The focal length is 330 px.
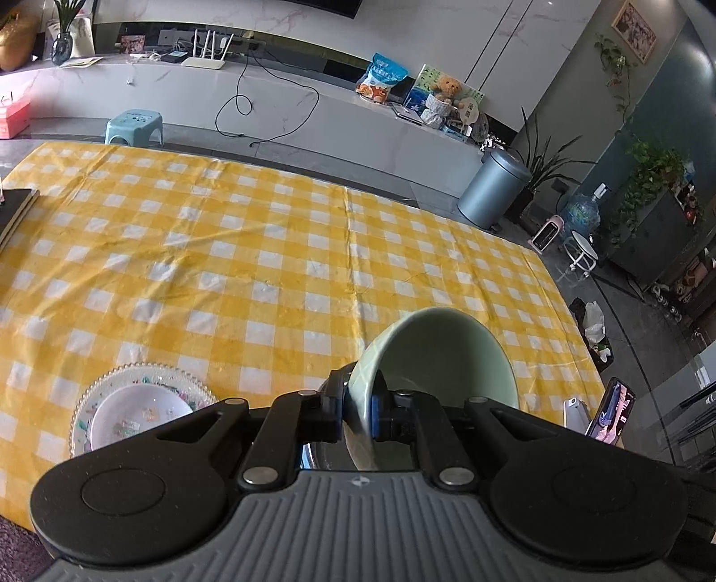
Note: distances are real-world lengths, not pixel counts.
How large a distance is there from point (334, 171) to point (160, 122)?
0.832m

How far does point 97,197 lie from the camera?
36.2cm

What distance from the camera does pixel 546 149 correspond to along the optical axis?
1720 mm

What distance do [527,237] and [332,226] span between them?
5.996 feet

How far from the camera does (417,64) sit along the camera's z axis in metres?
1.421

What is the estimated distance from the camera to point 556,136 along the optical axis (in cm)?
174.8

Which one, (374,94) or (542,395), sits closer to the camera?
(542,395)

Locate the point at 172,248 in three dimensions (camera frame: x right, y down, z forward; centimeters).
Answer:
(-23.0, -6.3, 36.5)

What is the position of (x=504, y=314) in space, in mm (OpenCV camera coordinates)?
(253, 27, 541)

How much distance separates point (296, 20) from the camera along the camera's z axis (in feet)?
3.885

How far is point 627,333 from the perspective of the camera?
1.836 m

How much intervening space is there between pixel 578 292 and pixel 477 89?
1.390 metres

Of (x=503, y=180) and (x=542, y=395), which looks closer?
(x=542, y=395)

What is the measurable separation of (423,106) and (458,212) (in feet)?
2.049

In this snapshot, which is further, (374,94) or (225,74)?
(374,94)

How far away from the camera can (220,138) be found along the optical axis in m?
1.329

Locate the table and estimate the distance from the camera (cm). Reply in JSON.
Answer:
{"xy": [269, 250], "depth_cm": 42.7}

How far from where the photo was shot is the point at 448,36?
4.217 ft
